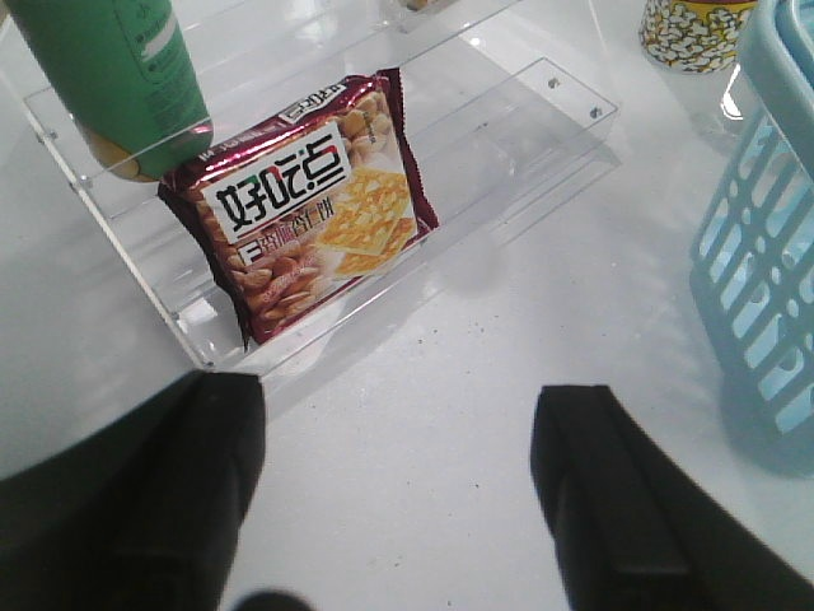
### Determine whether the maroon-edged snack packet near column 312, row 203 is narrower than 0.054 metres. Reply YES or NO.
NO

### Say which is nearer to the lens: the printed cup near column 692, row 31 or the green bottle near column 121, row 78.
the green bottle

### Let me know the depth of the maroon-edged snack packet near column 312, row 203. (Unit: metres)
about 0.34 metres

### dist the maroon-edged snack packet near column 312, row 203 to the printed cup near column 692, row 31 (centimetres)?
about 36 centimetres

